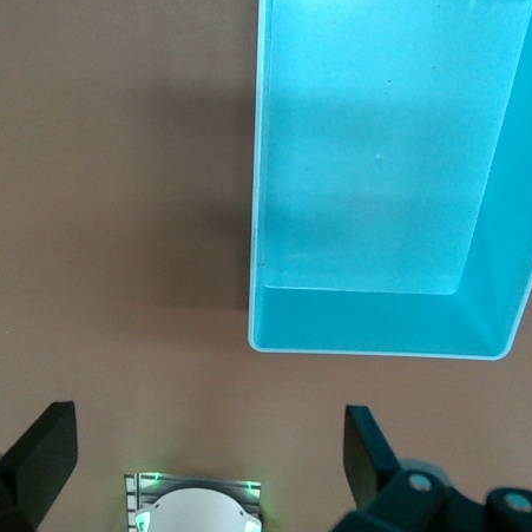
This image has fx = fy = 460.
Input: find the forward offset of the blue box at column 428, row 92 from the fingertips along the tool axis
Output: Approximately 10.7 inches.
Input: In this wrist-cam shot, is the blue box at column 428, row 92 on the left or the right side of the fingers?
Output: Right.
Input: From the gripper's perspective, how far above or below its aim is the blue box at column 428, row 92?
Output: Up by 6.9 inches.
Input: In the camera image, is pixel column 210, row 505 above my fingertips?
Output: No.
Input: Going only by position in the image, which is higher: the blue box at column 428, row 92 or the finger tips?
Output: The blue box at column 428, row 92.
